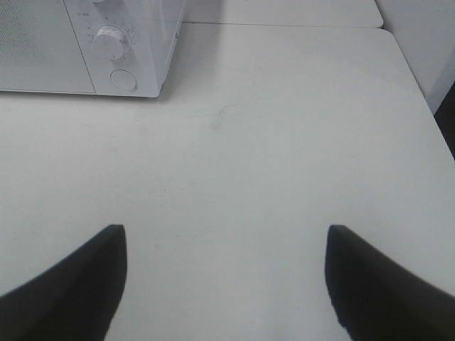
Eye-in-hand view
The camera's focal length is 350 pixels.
does the tool need to go right to center on the microwave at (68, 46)
=> No.
What do the fingertips have to move, sideways, up/down and forward/back, to reach the round control at (112, 45)? Give it in inches. Reply in plain English.
=> Roughly 5.3 inches to the left, 1.7 inches up and 14.2 inches forward.
What vertical correction in the tool frame aligns the tool tip with the microwave? Give it in inches. Reply in plain English.
=> Nudge it 1.6 inches up.
Should the TCP slide left or right to align with the round button at (124, 79)? Reply in plain English.
=> Left, no doubt.
